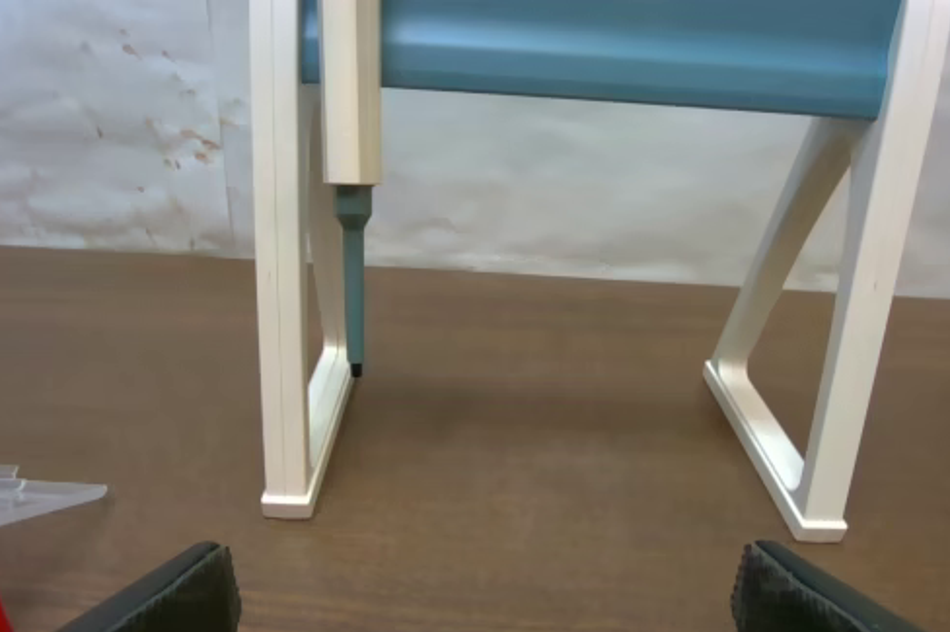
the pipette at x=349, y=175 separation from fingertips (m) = 0.19
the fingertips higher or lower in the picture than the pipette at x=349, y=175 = lower
